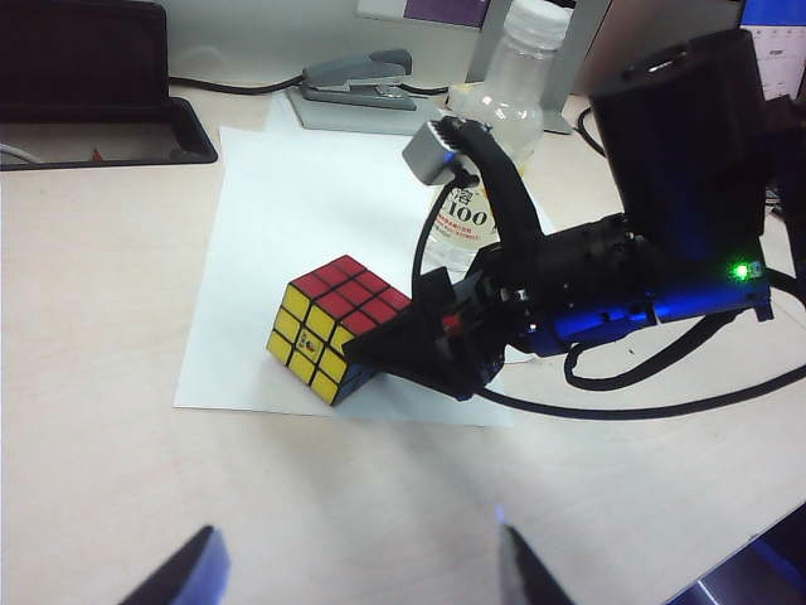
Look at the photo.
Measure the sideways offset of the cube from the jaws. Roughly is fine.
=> From here, 0.04 m left.
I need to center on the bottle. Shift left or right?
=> Right, no doubt.
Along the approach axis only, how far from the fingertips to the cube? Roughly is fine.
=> Roughly 0.22 m.
